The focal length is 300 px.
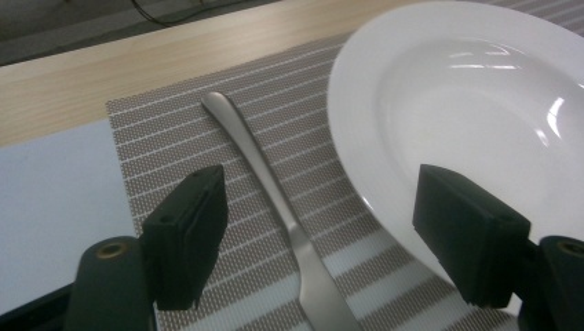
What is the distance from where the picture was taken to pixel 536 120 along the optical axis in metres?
0.20

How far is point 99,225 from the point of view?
0.526 ft

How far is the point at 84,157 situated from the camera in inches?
7.01

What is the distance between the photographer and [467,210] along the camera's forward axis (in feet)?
0.25

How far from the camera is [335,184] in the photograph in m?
0.18

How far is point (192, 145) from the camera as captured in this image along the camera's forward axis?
7.35 inches

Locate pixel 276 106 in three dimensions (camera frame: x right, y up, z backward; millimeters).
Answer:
(-11, 40, -204)

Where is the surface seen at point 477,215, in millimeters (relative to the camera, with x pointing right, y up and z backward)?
(45, -12, -73)

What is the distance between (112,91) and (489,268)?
252 mm

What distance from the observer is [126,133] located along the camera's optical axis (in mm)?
187

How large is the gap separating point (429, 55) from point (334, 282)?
0.535ft

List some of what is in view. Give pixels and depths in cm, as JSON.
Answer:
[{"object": "fork", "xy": [289, 221], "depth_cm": 16.6}, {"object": "plate", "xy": [441, 104], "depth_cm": 20.3}]

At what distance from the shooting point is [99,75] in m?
0.23

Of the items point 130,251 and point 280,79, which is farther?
point 280,79

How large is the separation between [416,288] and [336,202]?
2.41 inches

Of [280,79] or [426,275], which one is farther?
[280,79]

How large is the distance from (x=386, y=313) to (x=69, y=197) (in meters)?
0.18

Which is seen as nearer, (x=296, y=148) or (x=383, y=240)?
(x=383, y=240)
